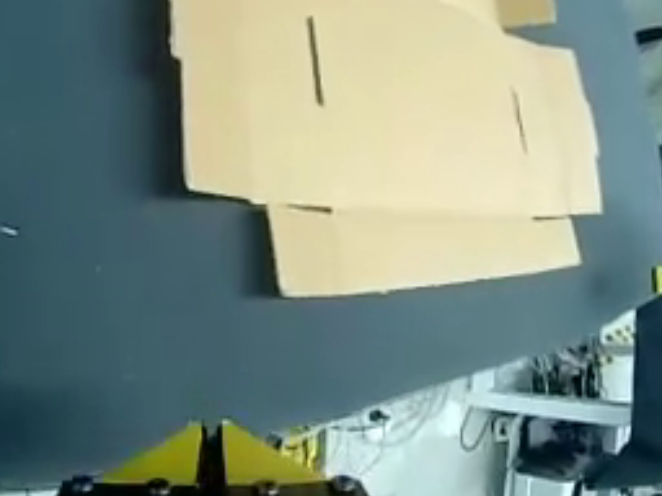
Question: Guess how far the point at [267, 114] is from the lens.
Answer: 222 mm

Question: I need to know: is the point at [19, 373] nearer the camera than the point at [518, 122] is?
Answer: yes

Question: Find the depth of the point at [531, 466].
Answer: 1586 mm

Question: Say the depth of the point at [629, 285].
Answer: 533 mm

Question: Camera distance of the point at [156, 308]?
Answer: 182 mm

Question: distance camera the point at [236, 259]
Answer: 205 mm

